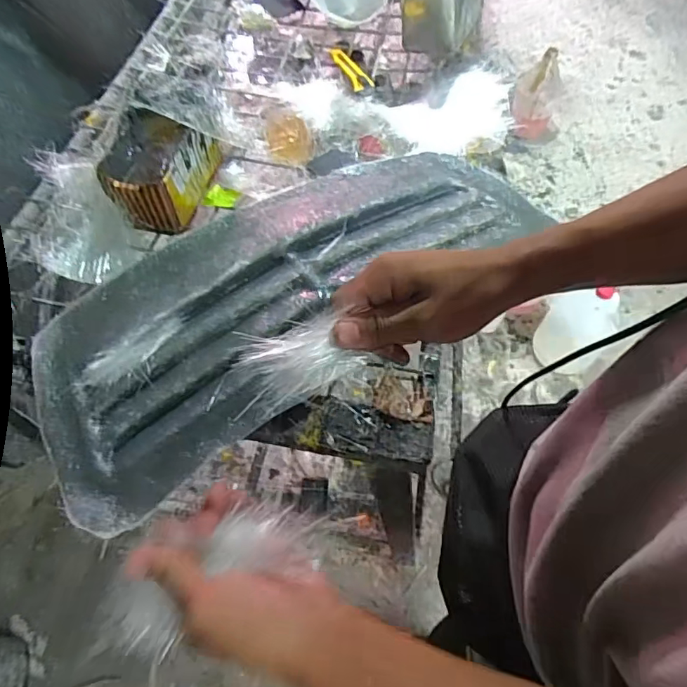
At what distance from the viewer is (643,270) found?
0.354 m

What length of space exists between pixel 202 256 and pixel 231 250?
0.037 m

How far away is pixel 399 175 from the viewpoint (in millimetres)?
718

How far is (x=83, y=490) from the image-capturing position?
0.481m

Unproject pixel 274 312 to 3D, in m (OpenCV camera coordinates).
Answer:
(-0.079, -0.035, 0.580)

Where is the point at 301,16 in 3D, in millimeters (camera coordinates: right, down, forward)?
(-83, -637, 986)

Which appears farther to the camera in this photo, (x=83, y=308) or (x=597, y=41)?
(x=597, y=41)

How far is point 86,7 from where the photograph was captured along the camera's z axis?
1.525 metres

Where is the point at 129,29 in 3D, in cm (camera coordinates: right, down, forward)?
(-69.9, -102.5, 165.4)

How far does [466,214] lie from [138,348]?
45.3cm

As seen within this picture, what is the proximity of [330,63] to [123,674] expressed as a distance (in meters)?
1.384

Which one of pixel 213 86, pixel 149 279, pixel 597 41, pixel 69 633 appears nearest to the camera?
pixel 149 279

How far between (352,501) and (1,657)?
2.656 ft

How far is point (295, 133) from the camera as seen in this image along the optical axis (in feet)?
2.633

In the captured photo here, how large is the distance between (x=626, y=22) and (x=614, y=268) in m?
2.383

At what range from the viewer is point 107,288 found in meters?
0.603

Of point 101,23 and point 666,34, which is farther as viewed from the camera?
point 666,34

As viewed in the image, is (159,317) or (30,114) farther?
(30,114)

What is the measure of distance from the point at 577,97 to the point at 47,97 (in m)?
1.801

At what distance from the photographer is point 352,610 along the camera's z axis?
31.8cm

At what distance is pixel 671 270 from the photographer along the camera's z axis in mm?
358

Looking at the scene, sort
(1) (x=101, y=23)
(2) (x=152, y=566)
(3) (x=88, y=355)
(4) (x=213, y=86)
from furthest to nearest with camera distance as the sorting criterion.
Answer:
(1) (x=101, y=23) > (4) (x=213, y=86) > (3) (x=88, y=355) > (2) (x=152, y=566)

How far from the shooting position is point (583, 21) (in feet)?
6.867
